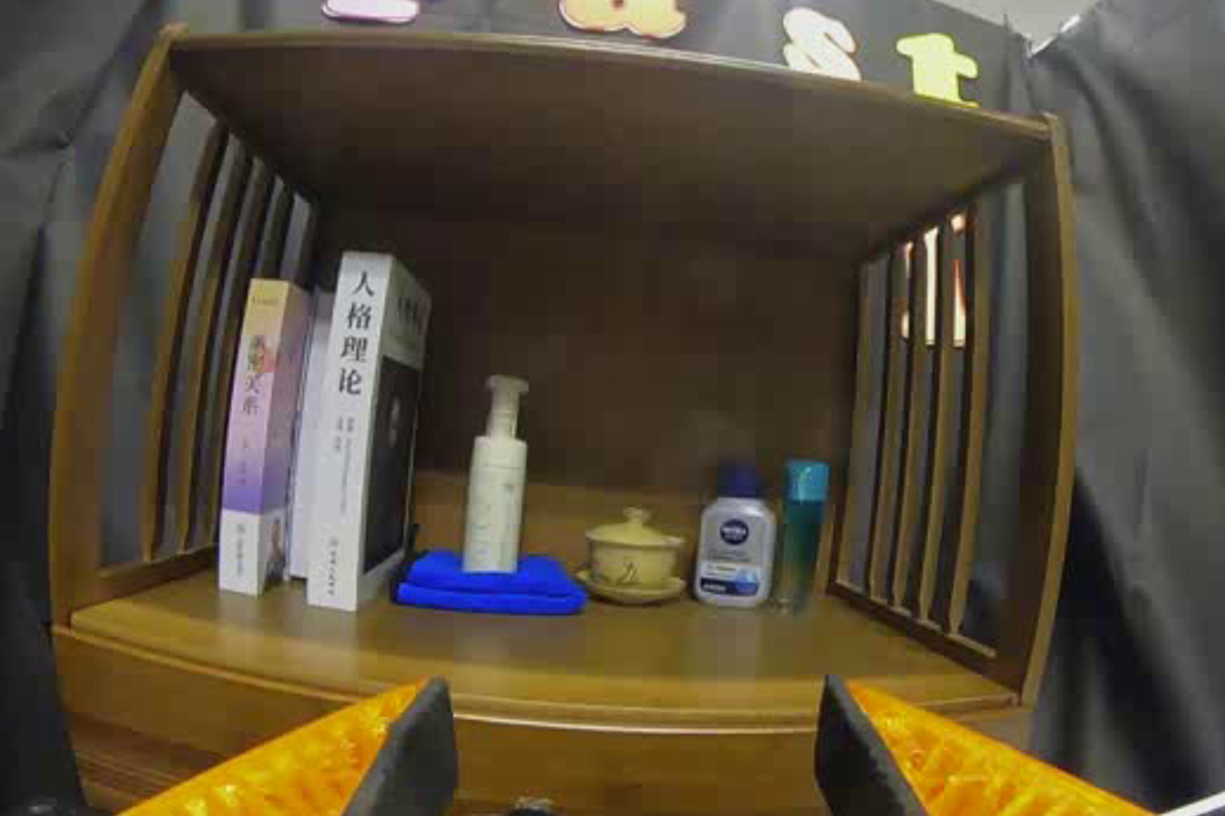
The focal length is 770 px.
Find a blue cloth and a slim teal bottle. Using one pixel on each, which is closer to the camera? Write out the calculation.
Blue cloth: at (541, 593), depth ≈ 53.2 cm
Slim teal bottle: at (803, 491), depth ≈ 61.4 cm
Comparison: 53.2 < 61.4
Closer to the camera: blue cloth
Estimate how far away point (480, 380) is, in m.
0.700
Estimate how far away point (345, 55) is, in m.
0.385
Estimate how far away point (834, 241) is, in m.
0.696
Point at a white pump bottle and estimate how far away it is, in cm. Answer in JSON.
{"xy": [501, 456], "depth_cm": 59.2}
